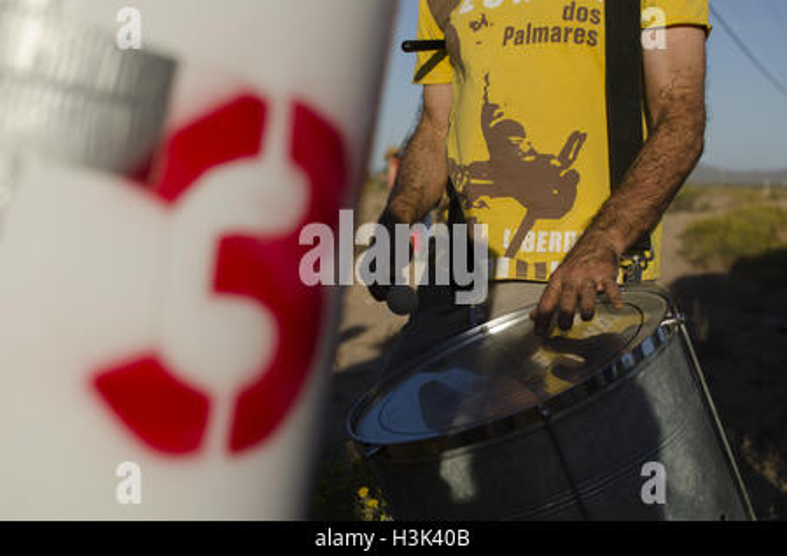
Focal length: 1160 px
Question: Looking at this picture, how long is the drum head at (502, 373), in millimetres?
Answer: About 362 mm.

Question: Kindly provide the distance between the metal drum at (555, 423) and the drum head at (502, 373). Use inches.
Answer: About 7.2 in.

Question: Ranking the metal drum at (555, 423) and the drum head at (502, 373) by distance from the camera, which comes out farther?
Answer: The drum head.

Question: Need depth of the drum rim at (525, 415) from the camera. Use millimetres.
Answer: About 1074 mm.

